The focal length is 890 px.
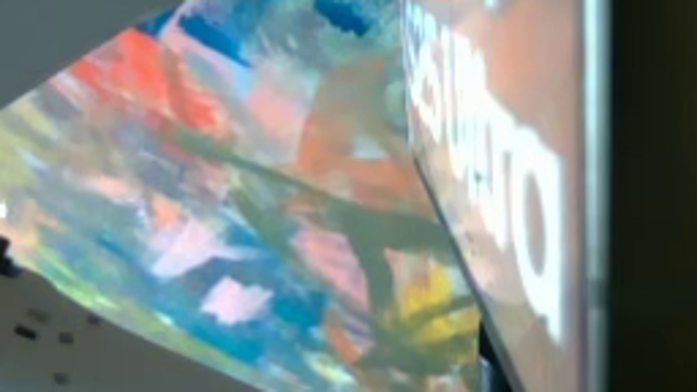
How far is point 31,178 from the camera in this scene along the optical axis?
1299 mm

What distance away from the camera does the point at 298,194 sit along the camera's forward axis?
117.1 centimetres

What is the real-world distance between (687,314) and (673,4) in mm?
13

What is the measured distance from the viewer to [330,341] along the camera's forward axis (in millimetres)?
1450

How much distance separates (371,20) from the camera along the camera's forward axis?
91.0 centimetres

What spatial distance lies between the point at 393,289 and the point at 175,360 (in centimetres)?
92.1

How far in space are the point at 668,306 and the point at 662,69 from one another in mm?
10

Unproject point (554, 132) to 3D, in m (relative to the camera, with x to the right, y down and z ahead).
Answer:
(0.010, -0.003, 0.041)

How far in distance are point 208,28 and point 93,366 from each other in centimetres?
67.2

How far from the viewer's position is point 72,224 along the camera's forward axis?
136.9 cm

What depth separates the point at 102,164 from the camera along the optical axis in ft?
4.051

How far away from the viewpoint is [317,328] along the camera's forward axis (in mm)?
1422

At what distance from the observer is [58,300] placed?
37.4cm

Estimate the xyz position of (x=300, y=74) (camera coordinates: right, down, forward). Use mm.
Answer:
(-48, -134, 998)

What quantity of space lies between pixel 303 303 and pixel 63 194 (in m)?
0.374

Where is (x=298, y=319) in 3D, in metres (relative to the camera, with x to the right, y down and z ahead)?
(-0.073, 0.196, 1.421)

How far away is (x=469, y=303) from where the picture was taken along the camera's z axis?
4.161 ft
